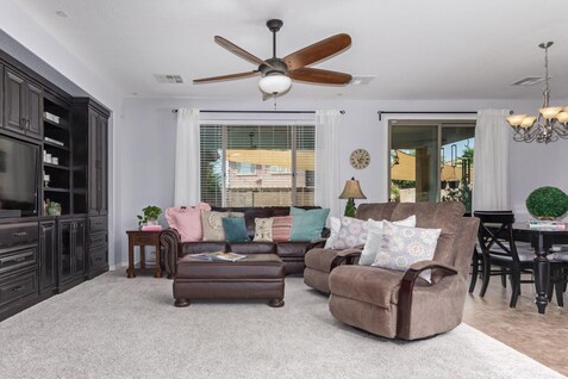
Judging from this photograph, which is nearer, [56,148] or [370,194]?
[56,148]

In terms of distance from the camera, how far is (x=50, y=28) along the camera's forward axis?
3.88 metres

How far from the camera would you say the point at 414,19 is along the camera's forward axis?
4.02 m

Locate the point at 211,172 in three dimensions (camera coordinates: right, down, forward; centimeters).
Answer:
(-123, -29, 667)

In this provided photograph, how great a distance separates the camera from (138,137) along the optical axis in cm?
653

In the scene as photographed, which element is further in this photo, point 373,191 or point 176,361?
point 373,191

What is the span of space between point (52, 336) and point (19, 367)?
0.59 m

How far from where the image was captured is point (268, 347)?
105 inches

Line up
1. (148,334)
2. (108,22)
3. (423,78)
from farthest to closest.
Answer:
(423,78)
(108,22)
(148,334)

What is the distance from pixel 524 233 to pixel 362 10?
2536 millimetres

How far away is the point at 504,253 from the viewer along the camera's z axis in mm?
4312

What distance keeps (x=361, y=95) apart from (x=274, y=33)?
10.2 ft

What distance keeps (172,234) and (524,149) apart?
19.7 ft

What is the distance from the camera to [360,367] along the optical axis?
236cm

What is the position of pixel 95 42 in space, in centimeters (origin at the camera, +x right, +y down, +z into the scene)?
(-205, -159, 426)

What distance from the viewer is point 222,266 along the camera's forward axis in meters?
3.73

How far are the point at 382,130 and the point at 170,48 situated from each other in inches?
154

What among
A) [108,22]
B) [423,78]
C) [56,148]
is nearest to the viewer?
[108,22]

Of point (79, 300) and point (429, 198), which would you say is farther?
point (429, 198)

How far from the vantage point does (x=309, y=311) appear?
3.62m

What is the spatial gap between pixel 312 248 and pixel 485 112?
413 centimetres

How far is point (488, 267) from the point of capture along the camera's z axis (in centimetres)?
440

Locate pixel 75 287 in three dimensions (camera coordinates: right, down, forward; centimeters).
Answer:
(-245, 115, 449)
